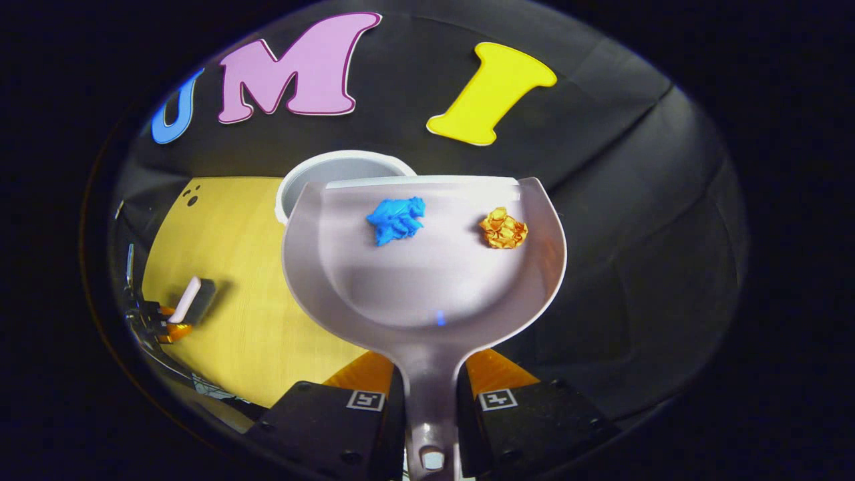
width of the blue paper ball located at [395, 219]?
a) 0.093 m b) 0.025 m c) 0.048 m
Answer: c
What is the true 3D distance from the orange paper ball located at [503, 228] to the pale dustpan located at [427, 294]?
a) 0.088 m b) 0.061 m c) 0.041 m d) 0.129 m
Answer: a
